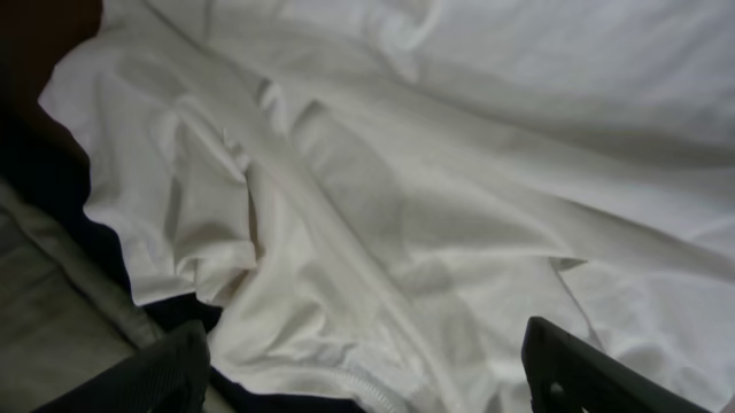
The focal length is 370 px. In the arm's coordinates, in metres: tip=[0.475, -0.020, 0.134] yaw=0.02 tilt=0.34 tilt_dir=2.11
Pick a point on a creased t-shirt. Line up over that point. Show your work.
Creased t-shirt: pixel (461, 172)
Going straight down, the gripper lands at: (406, 227)
Gap right in the picture ≈ 0.031 m
Gap up in the picture ≈ 0.034 m
Picture right, in the arm's axes = (cos(yaw), sin(yaw)) = (cos(0.02), sin(0.02)) = (1.000, 0.020)
Picture up, in the arm's axes = (-sin(yaw), cos(yaw)) = (-0.020, 1.000)
Move = gap right × picture right + gap up × picture up = 0.031 × (1.000, 0.020) + 0.034 × (-0.020, 1.000) = (0.030, 0.035) m
Target = tip + move = (0.475, -0.020) + (0.030, 0.035) = (0.505, 0.015) m
Distance to move = √(0.030² + 0.035²) = 0.046 m
Lined up to begin with (within 0.02 m)? 0.046 ≥ 0.02, so no
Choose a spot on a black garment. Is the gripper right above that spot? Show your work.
Black garment: pixel (52, 207)
Going straight down, the gripper lands at: (406, 227)
Gap right in the picture ≈ -0.246 m
Gap up in the picture ≈ 0.006 m
Picture right, in the arm's axes = (cos(yaw), sin(yaw)) = (cos(0.02), sin(0.02)) = (1.000, 0.020)
Picture up, in the arm's axes = (-sin(yaw), cos(yaw)) = (-0.020, 1.000)
Move = gap right × picture right + gap up × picture up = -0.246 × (1.000, 0.020) + 0.006 × (-0.020, 1.000) = (-0.246, 0.001) m
Target = tip + move = (0.475, -0.020) + (-0.246, 0.001) = (0.229, -0.019) m
Distance to move = √((-0.246)² + 0.001²) = 0.246 m
Lined up (within 0.02 m)? 0.246 ≥ 0.02, so no
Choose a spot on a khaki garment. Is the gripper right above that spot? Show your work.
Khaki garment: pixel (47, 333)
Going straight down, the gripper lands at: (406, 227)
Gap right in the picture ≈ -0.240 m
Gap up in the picture ≈ -0.078 m
Picture right, in the arm's axes = (cos(yaw), sin(yaw)) = (cos(0.02), sin(0.02)) = (1.000, 0.020)
Picture up, in the arm's axes = (-sin(yaw), cos(yaw)) = (-0.020, 1.000)
Move = gap right × picture right + gap up × picture up = -0.240 × (1.000, 0.020) + (-0.078) × (-0.020, 1.000) = (-0.238, -0.083) m
Target = tip + move = (0.475, -0.020) + (-0.238, -0.083) = (0.237, -0.103) m
Distance to move = √((-0.238)² + (-0.083)²) = 0.252 m
Lined up (within 0.02 m)? 0.252 ≥ 0.02, so no
